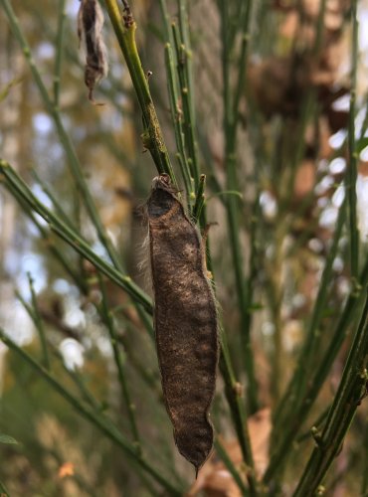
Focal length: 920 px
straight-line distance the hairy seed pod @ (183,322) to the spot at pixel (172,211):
1.7 centimeters
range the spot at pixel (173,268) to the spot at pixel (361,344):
3.1 centimeters
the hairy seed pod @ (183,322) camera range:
13.5 centimeters
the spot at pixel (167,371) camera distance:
13.4 centimeters
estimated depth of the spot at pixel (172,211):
13.9 centimeters
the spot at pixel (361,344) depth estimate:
13.9 centimeters
